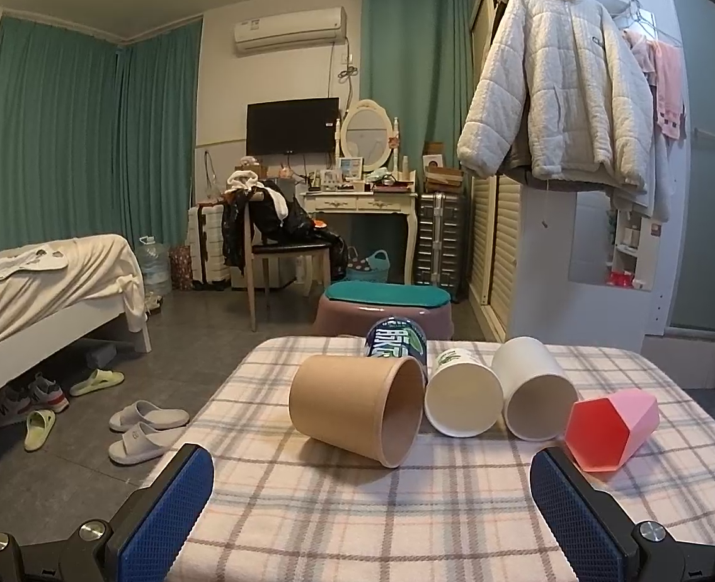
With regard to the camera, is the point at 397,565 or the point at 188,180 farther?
the point at 188,180

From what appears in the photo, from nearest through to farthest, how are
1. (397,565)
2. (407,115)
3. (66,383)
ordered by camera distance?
(397,565), (66,383), (407,115)

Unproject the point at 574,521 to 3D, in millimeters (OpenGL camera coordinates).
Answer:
(53, -55, -71)

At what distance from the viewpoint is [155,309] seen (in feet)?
7.798

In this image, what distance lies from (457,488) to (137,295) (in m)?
1.703

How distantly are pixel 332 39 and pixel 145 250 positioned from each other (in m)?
2.151

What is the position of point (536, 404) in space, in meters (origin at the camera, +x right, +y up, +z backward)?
(0.157, -0.096, -0.303)

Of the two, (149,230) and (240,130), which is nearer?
(240,130)

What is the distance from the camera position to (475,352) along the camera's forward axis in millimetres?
505

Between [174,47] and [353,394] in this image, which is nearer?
[353,394]

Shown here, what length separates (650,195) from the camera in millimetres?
1053

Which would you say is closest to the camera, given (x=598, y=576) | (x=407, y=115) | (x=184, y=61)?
(x=598, y=576)

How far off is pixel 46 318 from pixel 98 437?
1.572 feet

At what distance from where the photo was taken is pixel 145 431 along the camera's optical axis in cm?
102.7

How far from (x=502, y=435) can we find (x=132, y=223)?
3.856m

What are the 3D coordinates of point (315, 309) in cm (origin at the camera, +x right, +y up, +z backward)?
(-25.5, -11.0, -237.3)

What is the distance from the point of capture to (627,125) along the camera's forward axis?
2.870ft

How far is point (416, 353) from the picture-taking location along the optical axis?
14.67 inches

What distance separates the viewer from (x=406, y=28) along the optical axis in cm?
245.8

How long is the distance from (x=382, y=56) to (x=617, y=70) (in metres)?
2.079

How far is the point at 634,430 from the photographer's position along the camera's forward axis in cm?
23.2

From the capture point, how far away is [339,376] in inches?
11.48

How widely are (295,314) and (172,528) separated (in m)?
2.238
